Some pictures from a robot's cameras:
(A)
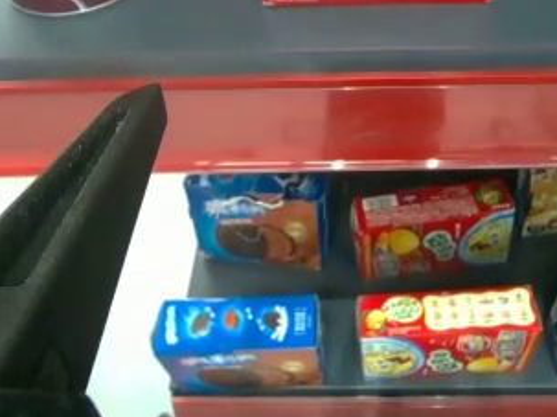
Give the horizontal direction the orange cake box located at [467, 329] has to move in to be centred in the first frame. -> left
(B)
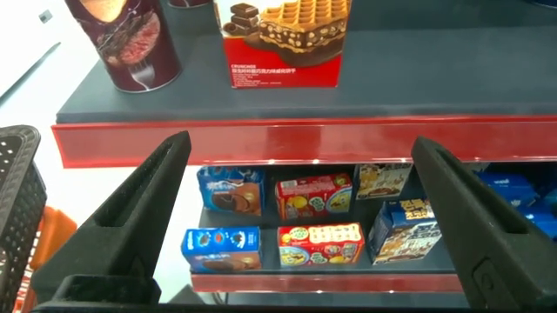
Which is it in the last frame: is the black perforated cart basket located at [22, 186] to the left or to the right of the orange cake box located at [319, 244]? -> left
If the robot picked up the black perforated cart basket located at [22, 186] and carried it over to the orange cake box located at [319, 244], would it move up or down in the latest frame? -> down
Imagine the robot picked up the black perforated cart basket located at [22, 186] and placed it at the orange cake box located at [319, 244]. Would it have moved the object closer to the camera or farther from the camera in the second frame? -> farther
